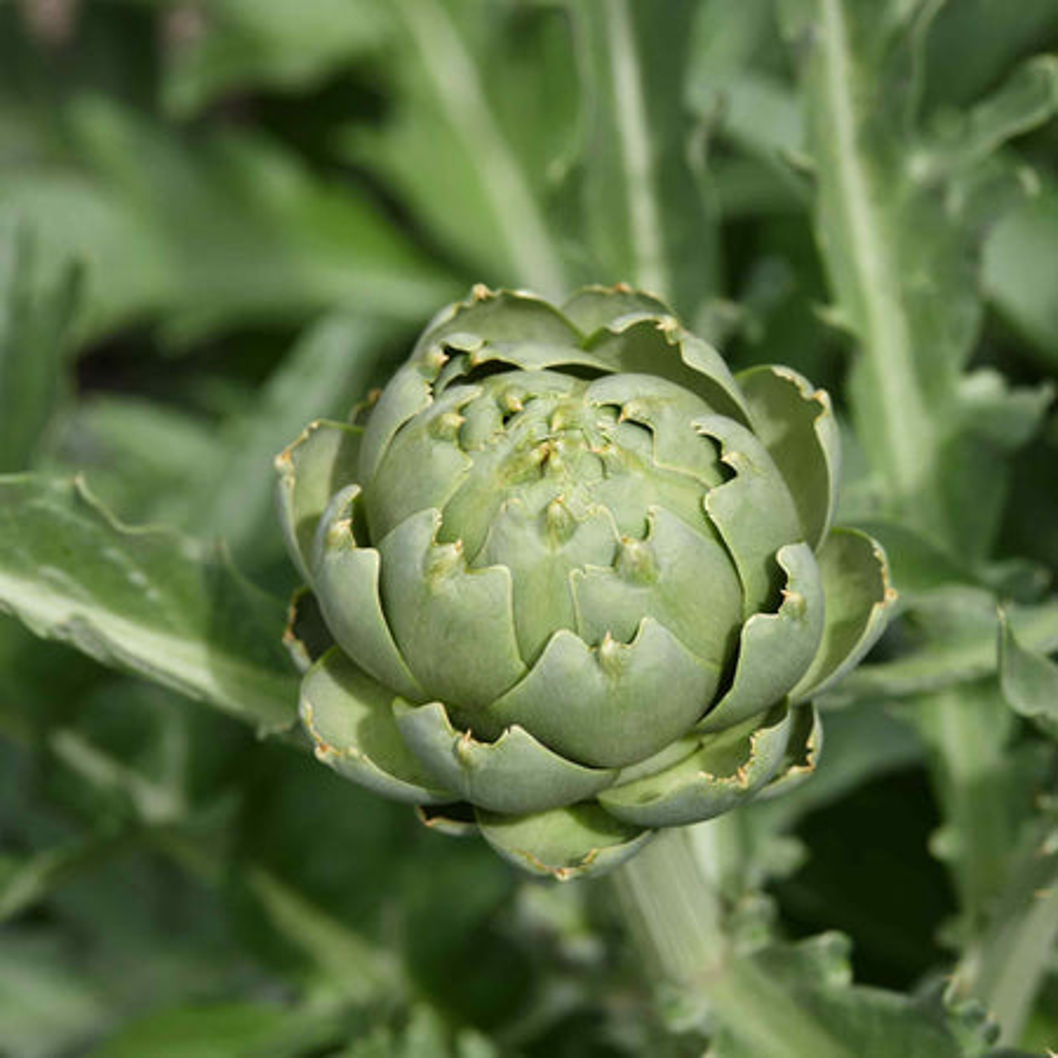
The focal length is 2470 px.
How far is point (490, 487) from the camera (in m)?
0.402
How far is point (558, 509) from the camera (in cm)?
39.3
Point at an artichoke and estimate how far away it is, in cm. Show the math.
Location: (574, 579)
Opposite edges: (297, 603), (880, 551)
Size in the image = sqrt((880 - 297)^2 + (603 - 551)^2) = 585 px
Actual size ≈ 9.5 cm
Depth = focal length * actual size / size in the image = 2470 * 9.5 / 585 = 40.1 cm
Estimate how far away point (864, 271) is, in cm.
50.0
